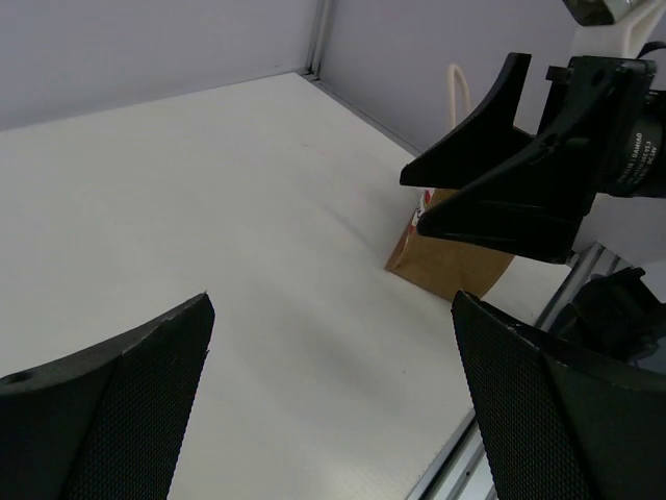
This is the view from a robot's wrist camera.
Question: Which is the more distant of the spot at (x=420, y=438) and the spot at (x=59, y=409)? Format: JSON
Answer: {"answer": "spot at (x=420, y=438)"}

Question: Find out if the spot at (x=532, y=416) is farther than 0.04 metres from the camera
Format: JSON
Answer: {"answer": true}

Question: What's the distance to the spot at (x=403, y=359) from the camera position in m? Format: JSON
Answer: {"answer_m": 0.48}

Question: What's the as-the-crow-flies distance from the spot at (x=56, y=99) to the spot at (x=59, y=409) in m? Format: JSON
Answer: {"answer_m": 0.70}

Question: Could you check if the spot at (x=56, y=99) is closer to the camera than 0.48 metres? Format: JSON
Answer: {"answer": false}

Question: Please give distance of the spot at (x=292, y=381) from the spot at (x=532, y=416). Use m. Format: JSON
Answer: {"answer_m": 0.37}

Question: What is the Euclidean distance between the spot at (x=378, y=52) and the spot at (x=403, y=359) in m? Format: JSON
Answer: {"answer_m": 0.67}

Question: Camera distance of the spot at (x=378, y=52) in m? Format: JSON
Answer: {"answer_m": 0.86}

